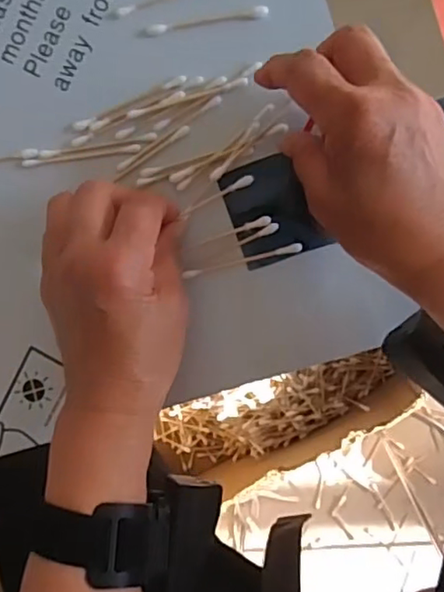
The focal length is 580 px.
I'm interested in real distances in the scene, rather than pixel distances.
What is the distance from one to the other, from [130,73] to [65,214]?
101mm

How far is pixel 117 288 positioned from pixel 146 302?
0.017 m

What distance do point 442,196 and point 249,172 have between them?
0.383 feet

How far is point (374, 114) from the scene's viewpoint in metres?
0.247

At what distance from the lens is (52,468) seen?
0.982 ft

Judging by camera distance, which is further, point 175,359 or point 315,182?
point 175,359

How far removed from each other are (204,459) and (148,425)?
52.8 cm

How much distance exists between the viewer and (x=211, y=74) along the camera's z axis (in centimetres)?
33.4

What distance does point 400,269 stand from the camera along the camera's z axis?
262 millimetres

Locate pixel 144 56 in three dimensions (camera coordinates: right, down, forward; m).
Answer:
(-0.046, -0.142, 0.338)

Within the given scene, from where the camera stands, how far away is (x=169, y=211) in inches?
12.65

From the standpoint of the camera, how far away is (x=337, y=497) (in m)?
0.812

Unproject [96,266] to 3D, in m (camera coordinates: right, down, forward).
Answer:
(-0.060, -0.014, 0.278)

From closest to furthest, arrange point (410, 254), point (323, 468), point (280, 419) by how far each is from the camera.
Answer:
point (410, 254), point (280, 419), point (323, 468)

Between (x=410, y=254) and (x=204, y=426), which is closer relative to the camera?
(x=410, y=254)

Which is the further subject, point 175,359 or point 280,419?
point 280,419

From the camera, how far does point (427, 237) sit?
0.832 feet

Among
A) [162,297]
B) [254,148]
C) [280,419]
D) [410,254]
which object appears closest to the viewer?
[410,254]

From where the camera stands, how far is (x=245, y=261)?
34.8cm

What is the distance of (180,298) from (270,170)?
94 millimetres

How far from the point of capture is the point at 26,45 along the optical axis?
1.133 feet

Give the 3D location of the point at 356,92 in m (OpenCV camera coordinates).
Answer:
(0.058, -0.088, 0.249)

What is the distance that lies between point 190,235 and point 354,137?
0.416ft
